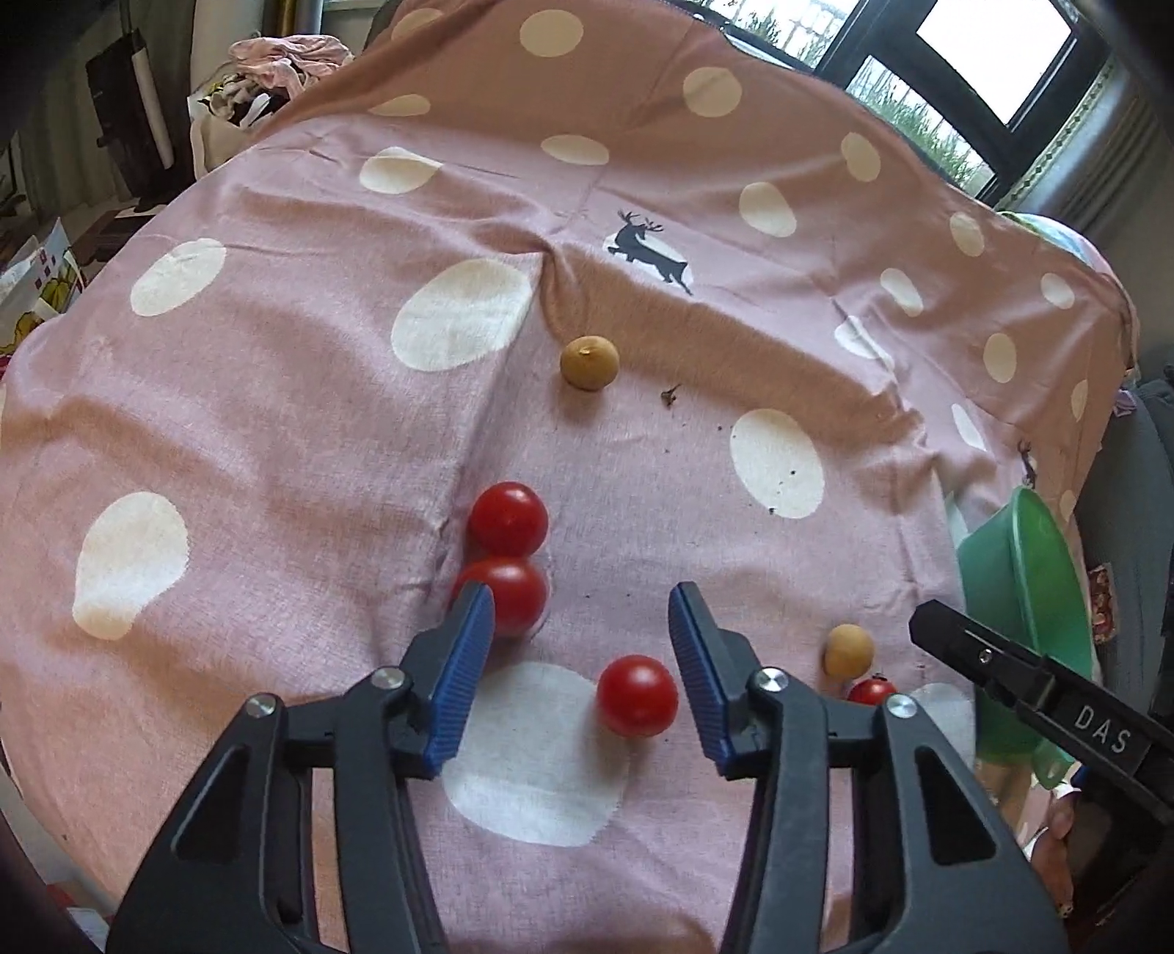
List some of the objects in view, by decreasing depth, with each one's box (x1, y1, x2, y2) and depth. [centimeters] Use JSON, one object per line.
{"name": "small tan round fruit", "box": [560, 335, 619, 391], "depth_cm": 20.1}
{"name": "small tan round fruit", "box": [823, 624, 875, 680], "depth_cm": 16.8}
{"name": "red cherry tomato", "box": [847, 673, 897, 705], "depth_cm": 15.8}
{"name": "red cherry tomato", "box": [468, 481, 549, 557], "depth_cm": 14.7}
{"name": "red cherry tomato", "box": [452, 557, 547, 637], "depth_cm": 13.7}
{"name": "red cherry tomato", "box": [596, 655, 678, 738], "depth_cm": 13.0}

